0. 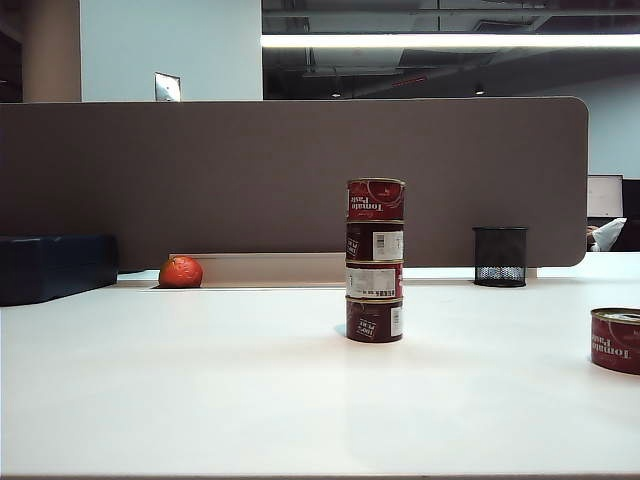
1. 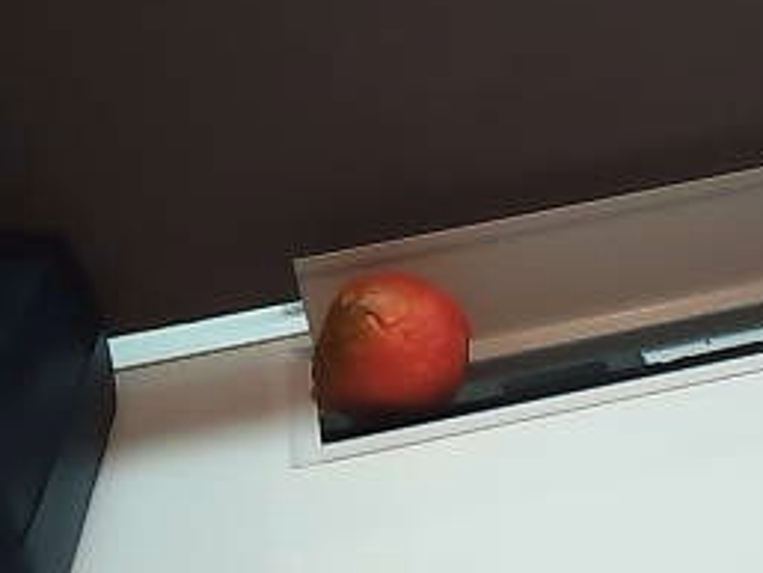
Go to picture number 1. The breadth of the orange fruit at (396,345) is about 68 millimeters.
